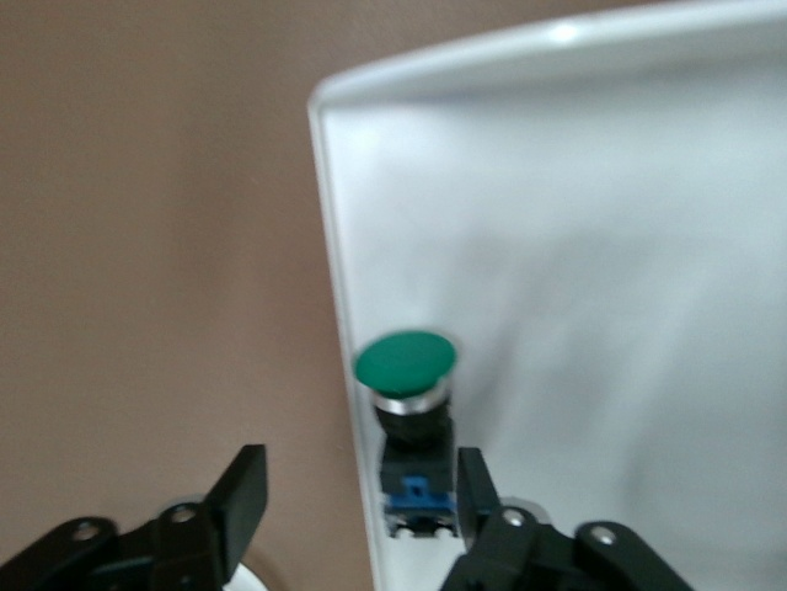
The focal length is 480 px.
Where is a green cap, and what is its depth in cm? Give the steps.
Position in the image: (406, 362)
Edges: (355, 365), (453, 365)
Apparent span = 453 − 355 = 98 px
Actual span ≈ 4.4 cm
Distance = focal length × actual span ÷ apparent span = 480 × 4.4 ÷ 98 = 21.6 cm
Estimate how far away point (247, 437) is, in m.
0.32
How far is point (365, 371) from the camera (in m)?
0.21
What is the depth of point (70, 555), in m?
0.10
